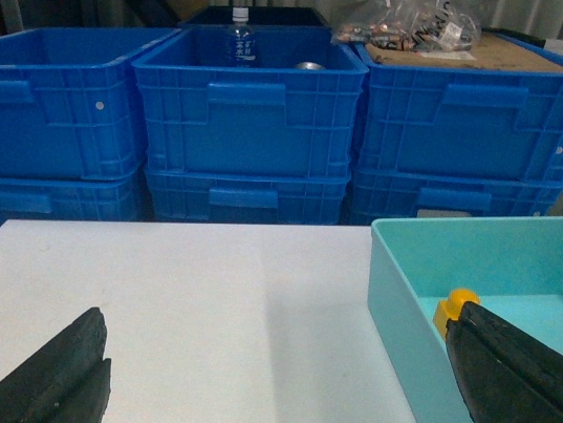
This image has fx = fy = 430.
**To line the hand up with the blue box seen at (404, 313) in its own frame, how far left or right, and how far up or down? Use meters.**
right 0.127 m / down 0.182 m

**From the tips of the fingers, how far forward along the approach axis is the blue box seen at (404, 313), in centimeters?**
around 19.1 cm

